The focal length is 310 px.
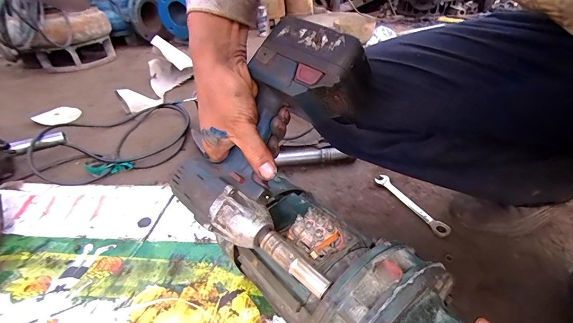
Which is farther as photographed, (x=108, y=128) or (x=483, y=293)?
(x=108, y=128)

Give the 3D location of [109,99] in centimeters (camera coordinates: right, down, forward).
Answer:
(-56.3, -19.7, 102.0)

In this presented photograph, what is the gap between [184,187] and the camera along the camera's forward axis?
1.090 feet

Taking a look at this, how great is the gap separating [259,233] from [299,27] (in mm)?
219

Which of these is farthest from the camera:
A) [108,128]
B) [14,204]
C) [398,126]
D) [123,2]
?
[123,2]

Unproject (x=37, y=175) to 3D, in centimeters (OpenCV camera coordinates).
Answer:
(-51.6, 3.1, 66.7)

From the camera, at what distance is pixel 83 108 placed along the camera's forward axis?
98.0cm

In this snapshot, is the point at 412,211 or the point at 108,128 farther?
the point at 108,128

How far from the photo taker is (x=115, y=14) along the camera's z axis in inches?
62.39

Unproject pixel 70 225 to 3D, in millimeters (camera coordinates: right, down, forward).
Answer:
(-384, 115, 568)

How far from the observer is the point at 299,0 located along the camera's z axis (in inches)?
85.33

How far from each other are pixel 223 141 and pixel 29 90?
1.126m

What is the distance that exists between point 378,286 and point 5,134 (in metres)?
0.974

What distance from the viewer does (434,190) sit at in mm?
587

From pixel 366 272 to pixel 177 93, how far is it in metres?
1.006

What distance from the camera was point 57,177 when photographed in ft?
2.264

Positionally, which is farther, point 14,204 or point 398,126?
point 14,204

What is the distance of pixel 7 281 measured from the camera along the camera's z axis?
471 mm

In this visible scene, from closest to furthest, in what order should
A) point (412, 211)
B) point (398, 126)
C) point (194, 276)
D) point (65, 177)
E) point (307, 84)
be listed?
point (307, 84), point (398, 126), point (194, 276), point (412, 211), point (65, 177)

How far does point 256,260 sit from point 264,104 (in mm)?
171

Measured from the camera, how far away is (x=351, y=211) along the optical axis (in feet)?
1.861

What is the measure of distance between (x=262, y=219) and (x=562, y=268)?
0.443 m

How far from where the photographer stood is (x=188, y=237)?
0.528 meters
